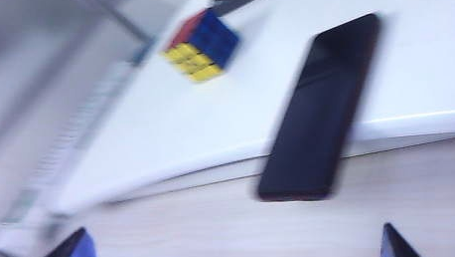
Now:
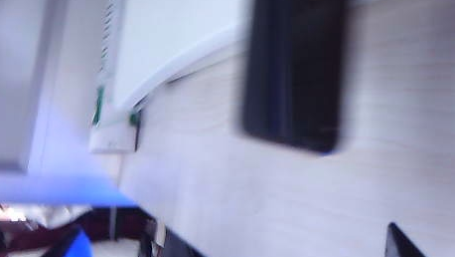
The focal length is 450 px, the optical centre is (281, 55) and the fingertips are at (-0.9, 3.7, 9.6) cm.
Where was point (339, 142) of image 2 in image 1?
[330, 194]
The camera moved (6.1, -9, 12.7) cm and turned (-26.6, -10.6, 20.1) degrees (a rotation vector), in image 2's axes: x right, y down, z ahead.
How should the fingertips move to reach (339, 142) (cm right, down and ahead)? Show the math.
Match in image 1: (330, 194)
Lens distortion: small
Without the rotation = (330, 194) rotated by (26.6, 10.6, -20.1) degrees = (424, -56)
Shift in y = -56 - 142 = -198 px
Pixels from centre = -56 - 55 = -111 px
Depth = (focal length * move down - pixels from centre * move ahead) / shift = (450 * (-9) - (-111) * 12.7) / (-198) = (-4050 - (-1409.7)) / (-198) = -2640.3 / (-198) = 13.3 cm
Right of the camera = (x - centre x) * depth / focal length = (339 - 281) * 13.3 / 450 = 1.7 cm
Down from the camera = (y - centre y) * depth / focal length = (142 - 55) * 13.3 / 450 = 2.6 cm
Offset = (right, down, depth) - fingertips = (1.7, 2.6, 13.3) - (-0.9, 3.7, 9.6) = (2.6, -1.1, 3.7) cm
Would closing now pinch that exact spot? no
